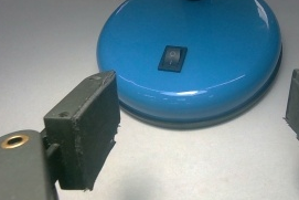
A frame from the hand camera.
Does the black rocker switch at (172, 59) fit in 1 inch of space side to side? yes
